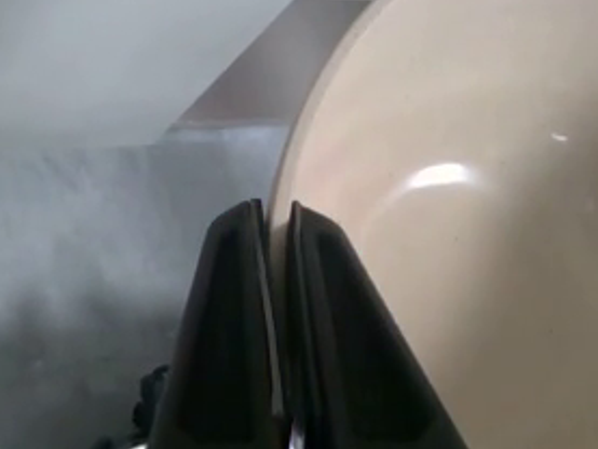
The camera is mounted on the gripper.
The depth of the point at (x=430, y=167) is 7.4 in.
The range from the camera to the point at (x=590, y=3) is 6.8 in.
The point at (x=14, y=203) appears at a camera distance of 29.5 in.
The depth of the point at (x=547, y=225) is 7.7 in.
Relative to the camera, the point at (x=1, y=398) sits at a depth of 28.7 in.
The estimated depth of the point at (x=564, y=242) from the camera is 7.7 in.
